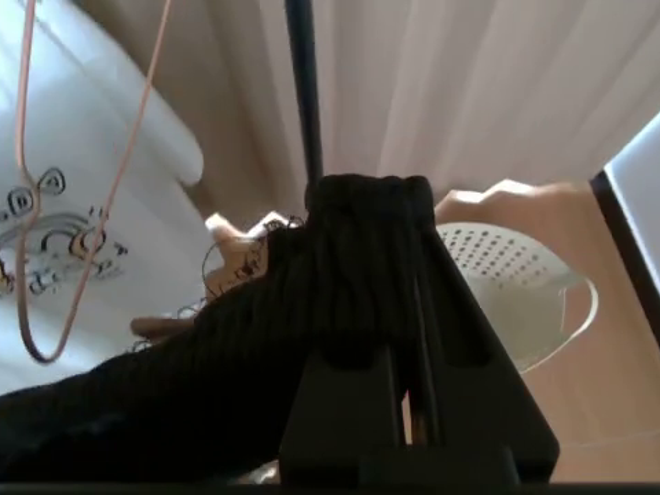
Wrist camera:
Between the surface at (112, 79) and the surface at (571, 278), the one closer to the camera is the surface at (112, 79).
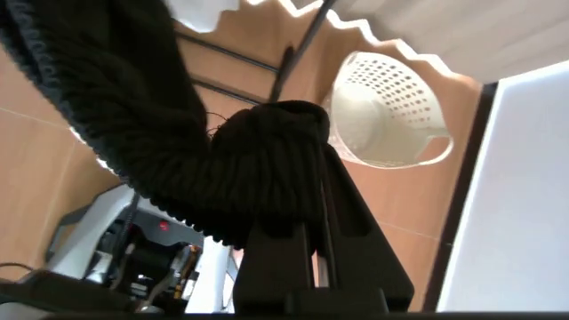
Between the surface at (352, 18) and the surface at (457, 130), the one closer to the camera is the surface at (352, 18).
